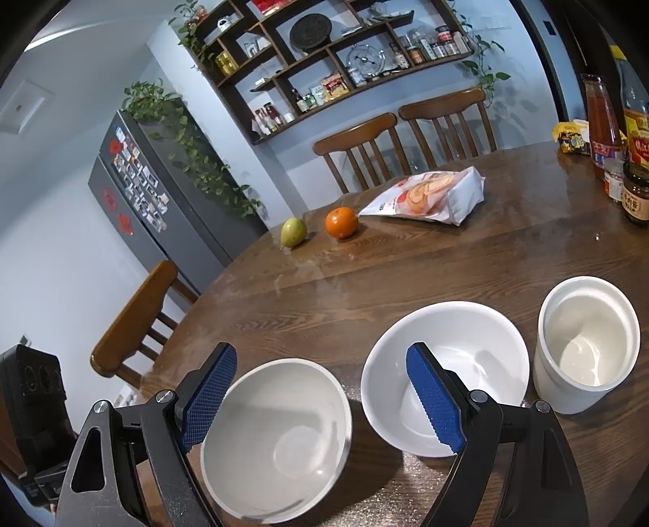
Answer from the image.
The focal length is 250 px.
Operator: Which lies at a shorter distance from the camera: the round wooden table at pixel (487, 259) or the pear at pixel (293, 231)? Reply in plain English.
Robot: In the comparison between the round wooden table at pixel (487, 259) and the pear at pixel (293, 231), the closer to the camera is the round wooden table.
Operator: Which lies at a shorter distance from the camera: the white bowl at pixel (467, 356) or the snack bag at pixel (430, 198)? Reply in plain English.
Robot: In the comparison between the white bowl at pixel (467, 356) and the snack bag at pixel (430, 198), the closer to the camera is the white bowl.
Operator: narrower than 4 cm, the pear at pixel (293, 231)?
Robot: No
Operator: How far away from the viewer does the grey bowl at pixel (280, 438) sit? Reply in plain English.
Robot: The grey bowl at pixel (280, 438) appears at a camera distance of 0.193 m.
